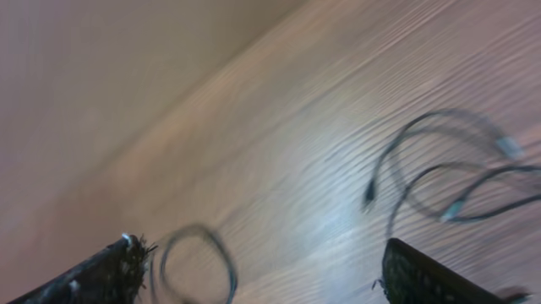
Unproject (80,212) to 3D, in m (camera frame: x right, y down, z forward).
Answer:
(-0.428, 0.141, 0.621)

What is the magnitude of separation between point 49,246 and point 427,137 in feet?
2.695

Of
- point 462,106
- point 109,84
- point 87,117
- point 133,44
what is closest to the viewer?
point 462,106

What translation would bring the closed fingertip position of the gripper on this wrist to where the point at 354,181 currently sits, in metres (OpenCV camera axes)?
(0.130, 0.011, 0.316)

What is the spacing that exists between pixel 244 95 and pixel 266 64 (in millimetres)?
69

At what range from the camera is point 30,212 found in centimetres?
64.3

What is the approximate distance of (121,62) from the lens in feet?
1.412

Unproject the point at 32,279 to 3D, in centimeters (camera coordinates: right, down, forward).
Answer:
(-55.5, 30.5, 64.1)

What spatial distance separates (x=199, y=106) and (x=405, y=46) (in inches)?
14.80

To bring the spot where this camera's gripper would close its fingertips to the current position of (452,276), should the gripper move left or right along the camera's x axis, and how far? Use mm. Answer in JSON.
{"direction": "right", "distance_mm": 45}

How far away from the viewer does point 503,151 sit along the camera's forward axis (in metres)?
0.348

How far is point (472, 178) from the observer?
355 millimetres

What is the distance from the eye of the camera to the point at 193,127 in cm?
54.3

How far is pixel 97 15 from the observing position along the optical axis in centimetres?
35.6

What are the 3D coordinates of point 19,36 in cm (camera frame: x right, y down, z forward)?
(-30.7, -14.1, 33.6)

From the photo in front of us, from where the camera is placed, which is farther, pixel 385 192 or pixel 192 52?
pixel 192 52

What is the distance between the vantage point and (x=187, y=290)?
1.584 feet

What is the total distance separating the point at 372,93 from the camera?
1.391 feet

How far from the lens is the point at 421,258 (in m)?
0.075

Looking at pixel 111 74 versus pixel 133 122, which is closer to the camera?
pixel 111 74

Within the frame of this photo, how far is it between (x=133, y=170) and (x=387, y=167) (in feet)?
1.632

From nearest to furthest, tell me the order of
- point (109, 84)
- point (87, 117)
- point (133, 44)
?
point (133, 44) → point (109, 84) → point (87, 117)

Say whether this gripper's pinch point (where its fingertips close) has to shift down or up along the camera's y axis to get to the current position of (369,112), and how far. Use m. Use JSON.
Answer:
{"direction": "up", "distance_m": 0.093}

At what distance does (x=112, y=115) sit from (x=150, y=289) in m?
0.336

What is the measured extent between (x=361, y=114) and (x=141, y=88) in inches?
15.04

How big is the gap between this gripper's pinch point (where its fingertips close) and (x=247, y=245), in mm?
383

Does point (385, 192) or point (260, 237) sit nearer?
point (385, 192)
